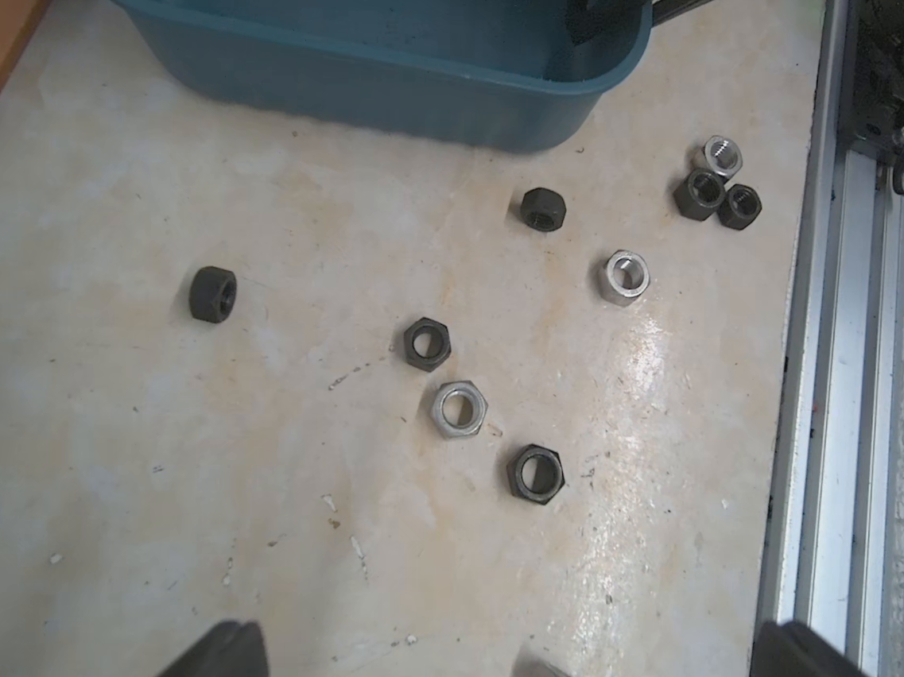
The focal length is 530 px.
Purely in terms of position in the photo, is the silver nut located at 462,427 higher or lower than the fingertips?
higher
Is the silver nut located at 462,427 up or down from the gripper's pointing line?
down
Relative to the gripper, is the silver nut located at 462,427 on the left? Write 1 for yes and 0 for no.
1
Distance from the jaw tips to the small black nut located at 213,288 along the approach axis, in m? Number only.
0.150
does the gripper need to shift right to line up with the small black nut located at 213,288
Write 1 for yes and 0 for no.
0
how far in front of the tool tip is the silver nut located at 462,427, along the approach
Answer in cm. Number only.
13.4
